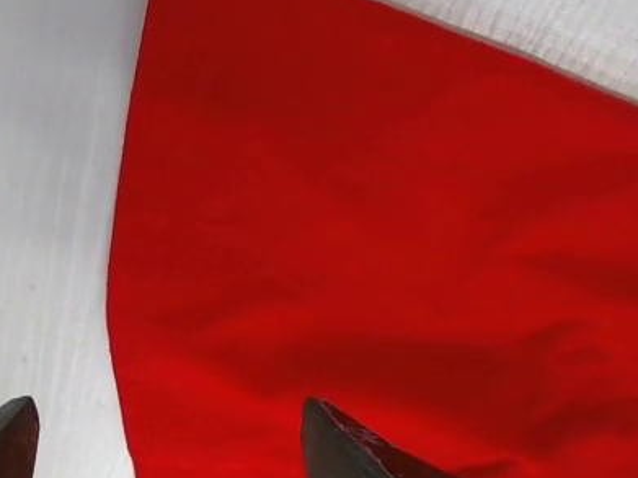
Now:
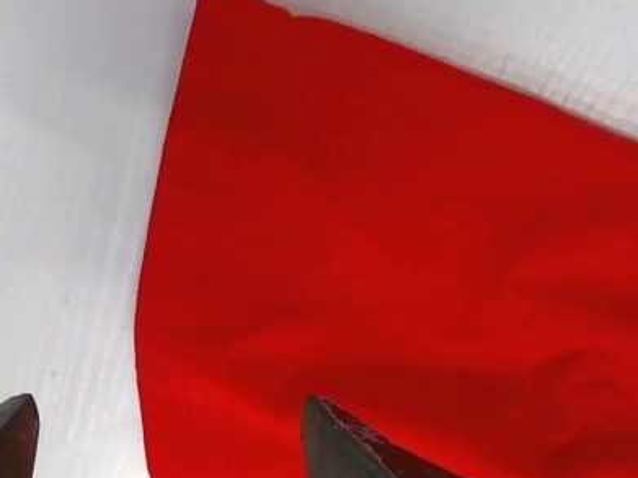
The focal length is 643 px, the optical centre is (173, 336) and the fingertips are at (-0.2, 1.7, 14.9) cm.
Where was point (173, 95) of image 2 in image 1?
[135, 64]
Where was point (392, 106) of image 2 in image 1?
[374, 71]
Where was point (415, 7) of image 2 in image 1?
out of view
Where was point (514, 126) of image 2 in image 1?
[506, 90]
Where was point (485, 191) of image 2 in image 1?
[474, 160]
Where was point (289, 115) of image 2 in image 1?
[263, 83]
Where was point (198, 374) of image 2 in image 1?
[176, 356]
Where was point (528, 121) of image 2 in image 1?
[521, 84]
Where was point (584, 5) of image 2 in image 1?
out of view
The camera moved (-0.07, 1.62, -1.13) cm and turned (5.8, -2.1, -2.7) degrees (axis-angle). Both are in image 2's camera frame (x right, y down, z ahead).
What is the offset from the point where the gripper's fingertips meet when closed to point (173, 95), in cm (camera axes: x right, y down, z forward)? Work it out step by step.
Same point in image 1: (135, 64)
Lens distortion: small
With the camera's turn undone = (135, 64) rotated by (-5.8, 2.1, 2.7) degrees = (170, 137)
Parallax in y = 137 - 95 = 42 px
Pixels from centre = 137 - 336 = -199 px
Depth = (focal length × move down - pixels from centre × move ahead) / parallax = (643 × 1.62 - (-199) × (-1.13)) / 42 = (1041.66 - 224.87) / 42 = 816.79 / 42 = 19.4 cm
Right of the camera = (x - centre x) × depth / focal length = (173 - 173) × 19.4 / 643 = 0.0 cm
Down from the camera = (y - centre y) × depth / focal length = (95 - 336) × 19.4 / 643 = -7.3 cm
From the fingertips = (right, down, depth) - fingertips = (0.0, -7.3, 19.4) - (-0.2, 1.7, 14.9) = (0.2, -9.0, 4.5) cm
Would the fingertips close on that exact spot? no
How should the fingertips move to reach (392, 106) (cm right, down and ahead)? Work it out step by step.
Same point in image 1: (374, 71)
Lens distortion: small
With the camera's turn undone = (374, 71) rotated by (-5.8, 2.1, 2.7) degrees = (403, 152)
Parallax in y = 152 - 106 = 46 px
Pixels from centre = 152 - 336 = -184 px
Depth = (focal length × move down - pixels from centre × move ahead) / parallax = (643 × 1.62 - (-184) × (-1.13)) / 46 = (1041.66 - 207.92) / 46 = 833.74 / 46 = 18.1 cm
Right of the camera = (x - centre x) × depth / focal length = (392 - 173) × 18.1 / 643 = 6.2 cm
Down from the camera = (y - centre y) × depth / focal length = (106 - 336) × 18.1 / 643 = -6.5 cm
From the fingertips = (right, down, depth) - fingertips = (6.2, -6.5, 18.1) - (-0.2, 1.7, 14.9) = (6.4, -8.2, 3.2) cm
Would the fingertips close on that exact spot? no
